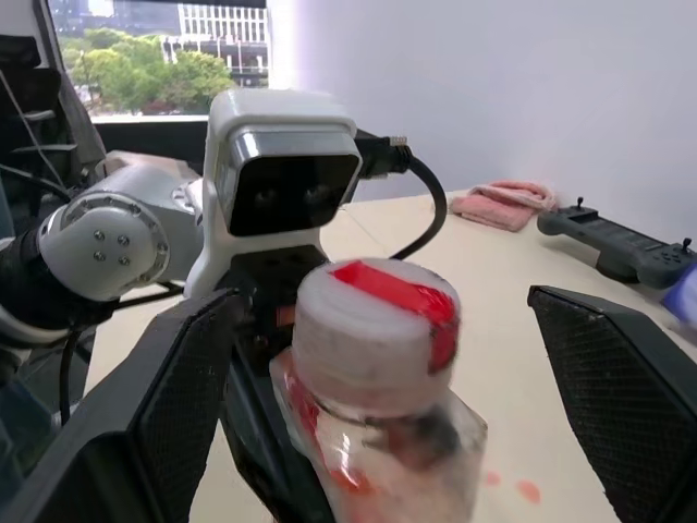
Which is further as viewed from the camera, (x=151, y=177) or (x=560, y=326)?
(x=151, y=177)

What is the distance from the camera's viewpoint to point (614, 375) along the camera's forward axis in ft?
0.239

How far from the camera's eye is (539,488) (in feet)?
1.095

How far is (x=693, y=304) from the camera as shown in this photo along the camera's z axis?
0.487m

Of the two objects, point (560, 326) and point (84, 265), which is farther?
point (84, 265)

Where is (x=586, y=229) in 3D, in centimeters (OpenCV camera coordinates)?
(38.0, -5.3, 65.9)

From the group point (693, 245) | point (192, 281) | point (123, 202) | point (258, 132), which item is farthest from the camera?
point (693, 245)

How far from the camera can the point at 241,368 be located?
134 mm

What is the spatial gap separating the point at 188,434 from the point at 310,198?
10.1 centimetres

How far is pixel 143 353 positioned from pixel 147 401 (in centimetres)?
1.1

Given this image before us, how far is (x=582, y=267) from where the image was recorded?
2.177 feet

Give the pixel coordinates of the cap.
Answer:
(375,320)

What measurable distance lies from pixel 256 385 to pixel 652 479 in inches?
3.83

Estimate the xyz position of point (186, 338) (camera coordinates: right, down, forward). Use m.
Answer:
(-0.026, 0.013, 0.073)

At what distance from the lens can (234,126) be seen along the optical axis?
0.136 metres

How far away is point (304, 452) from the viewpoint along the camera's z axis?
110 millimetres

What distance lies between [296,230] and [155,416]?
0.116 metres

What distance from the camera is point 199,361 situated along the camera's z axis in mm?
77
